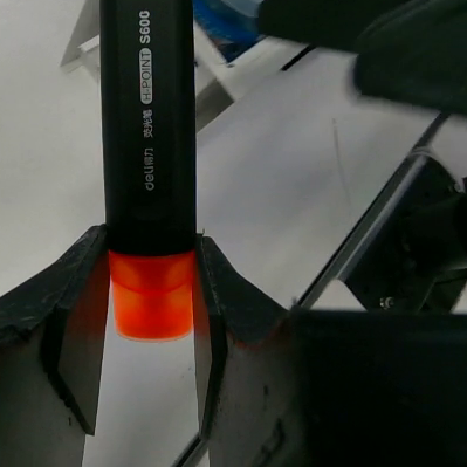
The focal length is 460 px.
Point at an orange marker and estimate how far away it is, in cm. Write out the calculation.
Location: (148, 23)
Endpoints: (104, 165), (194, 163)
Size in the image = sqrt((194 - 104)^2 + (165 - 163)^2) = 90 px
Real size: about 2.5 cm
Depth = focal length * real size / size in the image = 460 * 2.5 / 90 = 12.8 cm
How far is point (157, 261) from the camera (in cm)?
13.2
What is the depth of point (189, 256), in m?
0.135
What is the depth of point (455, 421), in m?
0.029
